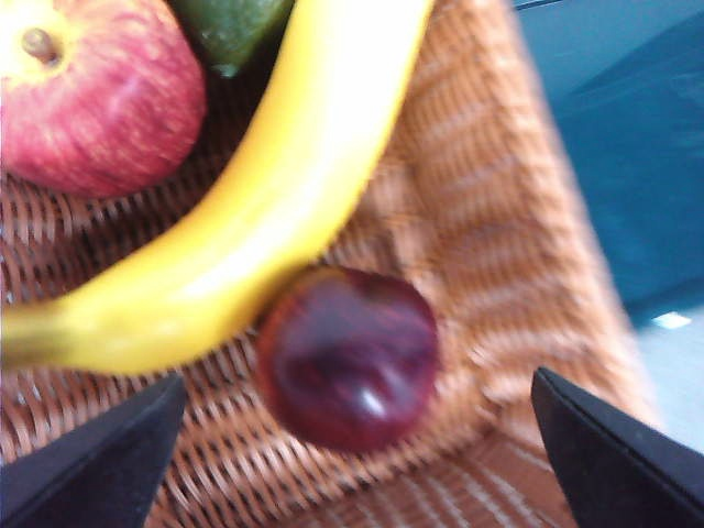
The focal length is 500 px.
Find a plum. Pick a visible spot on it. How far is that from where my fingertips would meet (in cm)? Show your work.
Where the fingertips would meet: pixel (364, 384), depth ≈ 12.3 cm
Plum: pixel (347, 359), depth ≈ 13.7 cm
Forward = object depth - fingertip depth = 13.7 - 12.3 = 1.4 cm
Right of the fingertips ≈ -0.5 cm
Down from the fingertips ≈ -0.4 cm
Distance = √(forward² + right² + down²) = √(1.4² + (-0.5)² + (-0.4)²) = 1.5 cm
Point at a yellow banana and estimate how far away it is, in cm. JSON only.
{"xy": [252, 208], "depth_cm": 15.5}
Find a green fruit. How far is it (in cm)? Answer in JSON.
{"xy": [226, 28], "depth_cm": 16.1}
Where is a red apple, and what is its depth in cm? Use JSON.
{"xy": [100, 100], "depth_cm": 13.2}
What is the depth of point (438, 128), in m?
0.188
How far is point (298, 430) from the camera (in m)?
0.148
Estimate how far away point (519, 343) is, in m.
0.179
